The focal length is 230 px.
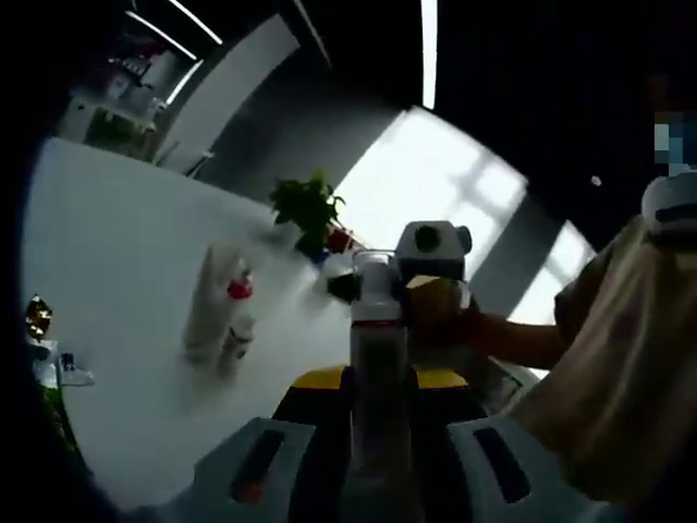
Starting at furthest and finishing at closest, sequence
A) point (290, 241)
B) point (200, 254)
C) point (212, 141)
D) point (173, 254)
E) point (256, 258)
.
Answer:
point (212, 141), point (290, 241), point (256, 258), point (200, 254), point (173, 254)

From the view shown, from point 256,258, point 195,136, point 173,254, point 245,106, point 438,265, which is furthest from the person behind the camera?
point 245,106

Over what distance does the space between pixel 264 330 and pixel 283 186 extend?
77.9 centimetres

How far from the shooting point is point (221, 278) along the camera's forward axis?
9.14 inches

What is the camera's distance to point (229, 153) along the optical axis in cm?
244.9

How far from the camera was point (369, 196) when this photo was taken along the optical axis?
7.908 feet

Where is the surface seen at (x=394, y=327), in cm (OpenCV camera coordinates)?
(1.1, 2.8, 10.8)

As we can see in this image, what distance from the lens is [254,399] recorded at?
0.893 feet

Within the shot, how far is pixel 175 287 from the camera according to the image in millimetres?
325

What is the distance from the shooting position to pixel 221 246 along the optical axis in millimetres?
213

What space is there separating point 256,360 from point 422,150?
2.60m

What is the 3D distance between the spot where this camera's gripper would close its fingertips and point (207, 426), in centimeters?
24.9

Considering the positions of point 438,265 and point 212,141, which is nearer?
point 438,265

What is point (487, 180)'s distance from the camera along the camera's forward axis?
2217 millimetres

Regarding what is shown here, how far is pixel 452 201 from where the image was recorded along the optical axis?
227.9 centimetres

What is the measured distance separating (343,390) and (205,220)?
0.82 metres

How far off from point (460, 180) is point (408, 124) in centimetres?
91.7

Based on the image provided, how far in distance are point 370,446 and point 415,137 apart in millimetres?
2813

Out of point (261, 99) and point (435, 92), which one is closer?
point (435, 92)

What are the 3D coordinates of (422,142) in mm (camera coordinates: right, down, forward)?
(586, -1450, 2337)

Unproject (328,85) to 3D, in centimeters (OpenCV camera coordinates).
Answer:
(-57.9, -246.6, 236.2)

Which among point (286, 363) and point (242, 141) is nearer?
point (286, 363)

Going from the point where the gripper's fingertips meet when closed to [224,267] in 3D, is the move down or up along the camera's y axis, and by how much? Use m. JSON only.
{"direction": "up", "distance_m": 0.051}

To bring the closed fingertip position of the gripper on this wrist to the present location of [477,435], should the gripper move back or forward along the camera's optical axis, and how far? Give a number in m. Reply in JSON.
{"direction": "back", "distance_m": 0.074}

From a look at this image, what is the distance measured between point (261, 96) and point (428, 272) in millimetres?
3592

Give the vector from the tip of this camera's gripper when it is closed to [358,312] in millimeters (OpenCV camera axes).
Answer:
(-4, -28, -10)

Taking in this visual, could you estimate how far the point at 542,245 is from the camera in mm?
2057
